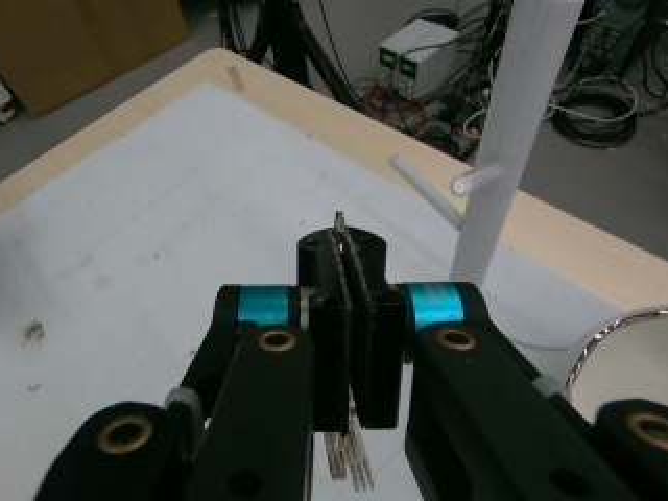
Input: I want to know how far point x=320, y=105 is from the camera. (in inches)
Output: 22.4 inches
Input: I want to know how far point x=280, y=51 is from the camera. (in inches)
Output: 56.3 inches
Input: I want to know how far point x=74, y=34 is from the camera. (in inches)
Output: 65.6 inches
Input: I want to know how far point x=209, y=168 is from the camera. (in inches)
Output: 19.5 inches
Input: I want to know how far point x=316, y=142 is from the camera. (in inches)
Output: 19.8 inches
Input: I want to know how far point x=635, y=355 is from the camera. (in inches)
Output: 10.8 inches
